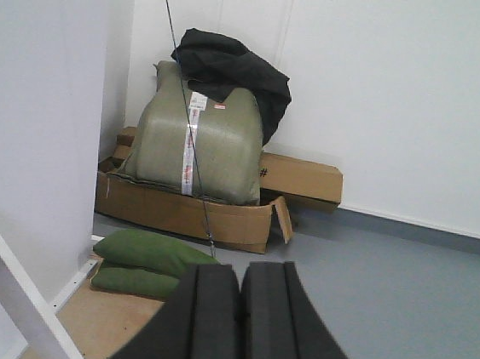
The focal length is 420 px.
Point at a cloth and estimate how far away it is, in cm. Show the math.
Pixel: (234, 69)
Opposite edges: (181, 39), (283, 116)
Size in the image = sqrt((283 - 181)^2 + (116 - 39)^2) = 128 px
Actual size: about 62.1 cm
Depth = focal length * actual size / size in the image = 420 * 62.1 / 128 = 203.8 cm
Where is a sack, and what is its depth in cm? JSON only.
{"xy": [204, 137], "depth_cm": 186.2}
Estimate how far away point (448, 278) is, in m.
2.153
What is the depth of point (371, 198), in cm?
244.9
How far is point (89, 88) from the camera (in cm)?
131.8
